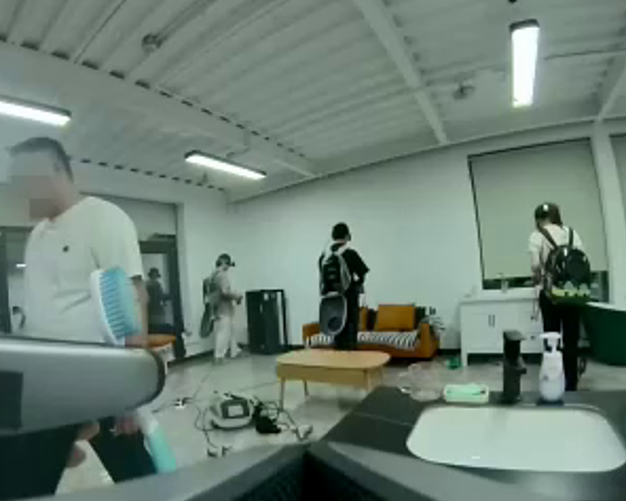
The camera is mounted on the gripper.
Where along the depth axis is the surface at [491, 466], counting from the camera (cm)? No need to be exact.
46 centimetres

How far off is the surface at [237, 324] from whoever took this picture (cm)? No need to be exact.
517 centimetres

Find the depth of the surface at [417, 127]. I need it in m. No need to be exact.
3.86 metres

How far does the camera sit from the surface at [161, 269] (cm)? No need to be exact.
479 centimetres

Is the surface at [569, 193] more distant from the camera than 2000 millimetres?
Yep

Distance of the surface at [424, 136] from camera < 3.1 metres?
Nope

